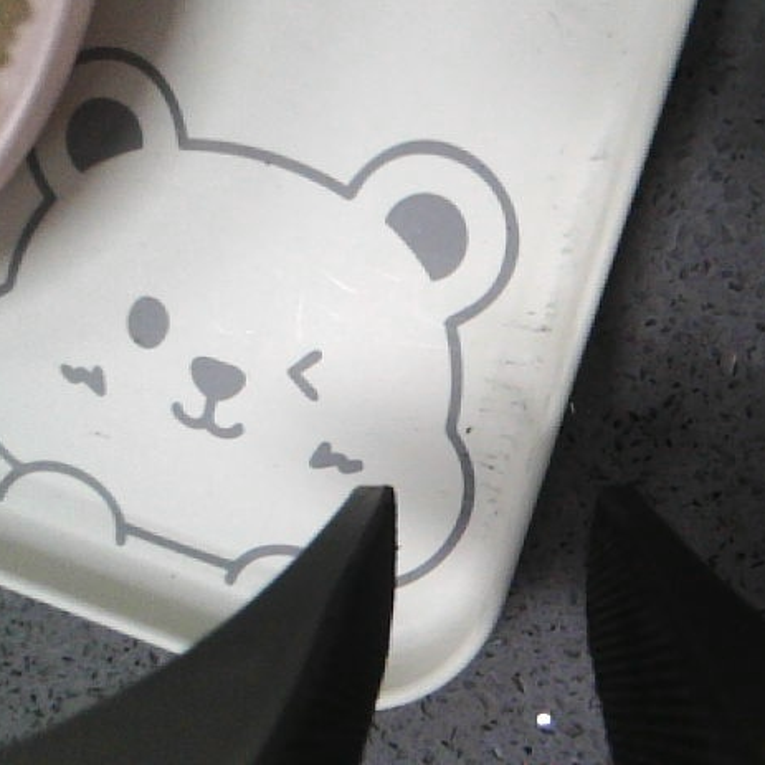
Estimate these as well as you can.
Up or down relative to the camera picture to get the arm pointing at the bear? up
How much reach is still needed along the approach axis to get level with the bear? 0.055 metres
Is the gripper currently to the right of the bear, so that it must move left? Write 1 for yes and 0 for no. 1
